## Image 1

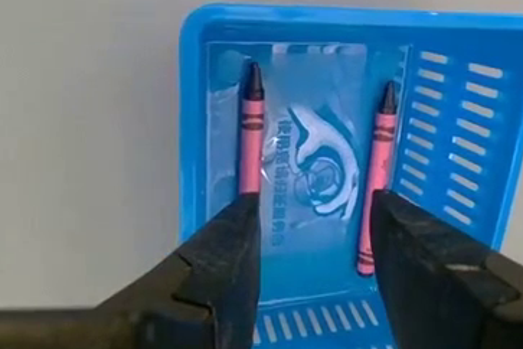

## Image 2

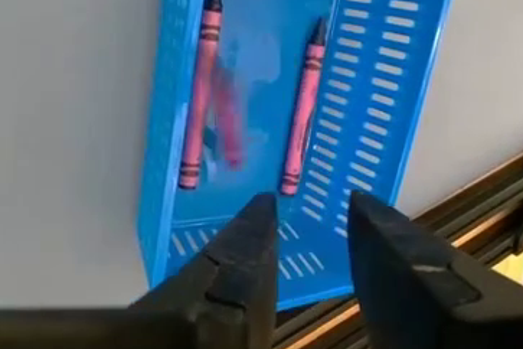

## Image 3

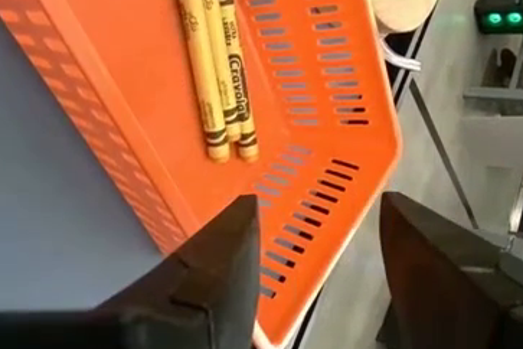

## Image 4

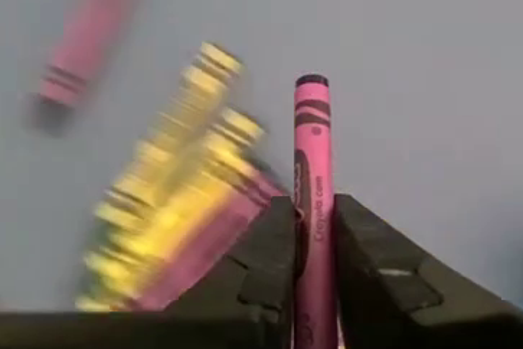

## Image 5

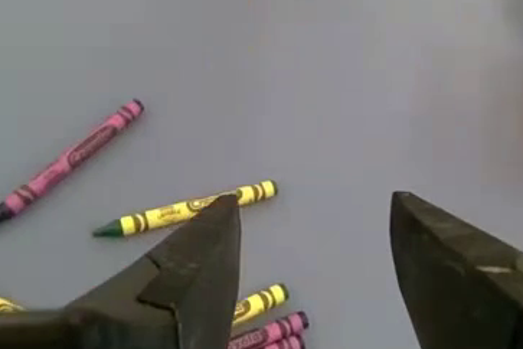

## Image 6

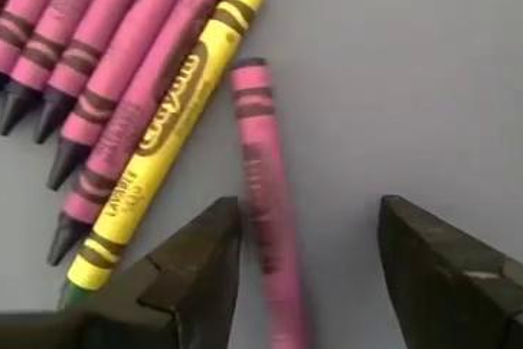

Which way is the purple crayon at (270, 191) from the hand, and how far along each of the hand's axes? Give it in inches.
The move is 0.4 inches to the left, 0.3 inches up and 0.1 inches back.

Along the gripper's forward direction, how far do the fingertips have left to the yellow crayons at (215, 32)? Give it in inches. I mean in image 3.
Estimated 3.6 inches.

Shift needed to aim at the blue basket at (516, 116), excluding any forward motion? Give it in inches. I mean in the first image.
The move is 2.8 inches to the right and 0.4 inches up.

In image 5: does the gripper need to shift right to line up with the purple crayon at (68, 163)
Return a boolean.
false

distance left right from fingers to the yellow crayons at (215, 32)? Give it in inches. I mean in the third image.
1.3 inches to the left or so.

